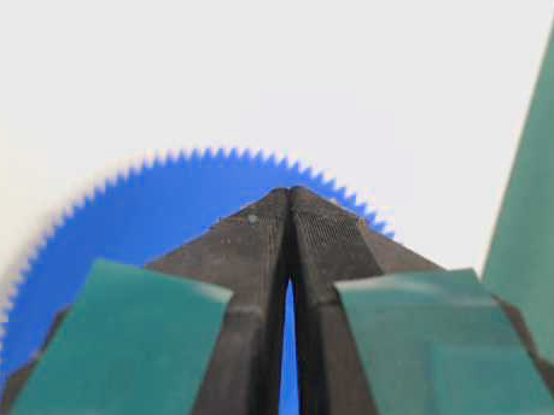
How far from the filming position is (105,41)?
275mm

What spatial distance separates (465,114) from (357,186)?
48mm

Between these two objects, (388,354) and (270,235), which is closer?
(388,354)

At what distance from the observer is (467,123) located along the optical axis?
277 mm

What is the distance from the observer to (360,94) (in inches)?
10.87

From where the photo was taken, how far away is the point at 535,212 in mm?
278

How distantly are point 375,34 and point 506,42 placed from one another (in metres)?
0.049

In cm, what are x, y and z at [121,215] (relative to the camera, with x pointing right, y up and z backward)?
(-5.3, -0.3, -26.2)

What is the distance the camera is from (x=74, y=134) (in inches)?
10.51

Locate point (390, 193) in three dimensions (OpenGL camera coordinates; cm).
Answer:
(4.0, 0.5, -27.0)

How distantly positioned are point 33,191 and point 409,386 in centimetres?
21.6

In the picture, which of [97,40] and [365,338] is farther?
[97,40]

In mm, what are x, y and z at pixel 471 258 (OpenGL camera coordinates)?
(67, -18, -268)

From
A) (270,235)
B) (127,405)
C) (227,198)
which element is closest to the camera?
(127,405)

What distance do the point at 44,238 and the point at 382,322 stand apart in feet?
0.658

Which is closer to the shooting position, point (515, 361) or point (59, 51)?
point (515, 361)

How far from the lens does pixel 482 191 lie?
274mm

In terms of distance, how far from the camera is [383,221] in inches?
10.50

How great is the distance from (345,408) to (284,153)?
20.5cm

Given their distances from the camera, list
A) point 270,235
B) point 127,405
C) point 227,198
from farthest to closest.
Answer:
point 227,198 → point 270,235 → point 127,405

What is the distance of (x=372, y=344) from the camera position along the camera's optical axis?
7.7 centimetres

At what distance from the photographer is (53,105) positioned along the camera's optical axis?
26.9 cm
